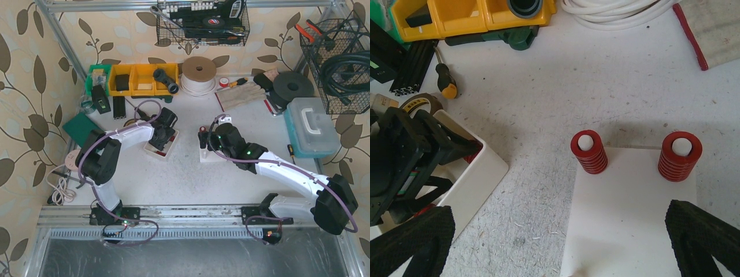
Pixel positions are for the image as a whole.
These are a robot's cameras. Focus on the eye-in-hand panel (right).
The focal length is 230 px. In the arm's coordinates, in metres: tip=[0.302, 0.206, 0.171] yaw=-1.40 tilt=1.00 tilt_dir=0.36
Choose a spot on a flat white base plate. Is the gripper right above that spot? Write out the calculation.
Flat white base plate: at (630, 225)
Where the gripper would land: (601, 242)
Offset right in the picture ≈ 0.031 m
Offset up in the picture ≈ 0.014 m
Picture right, in the arm's axes = (cos(yaw), sin(yaw)) = (cos(-1.40), sin(-1.40)) = (0.170, -0.985)
Picture up, in the arm's axes = (-sin(yaw), cos(yaw)) = (0.985, 0.170)
Move = offset right · picture right + offset up · picture up = 0.031 · (0.170, -0.985) + 0.014 · (0.985, 0.170) = (0.019, -0.028) m
Goal = tip + move = (0.302, 0.206) + (0.019, -0.028) = (0.321, 0.178) m
Distance to move = √(0.019² + (-0.028)²) = 0.034 m
Lined up (within 0.02 m)? 0.034 ≥ 0.02, so no
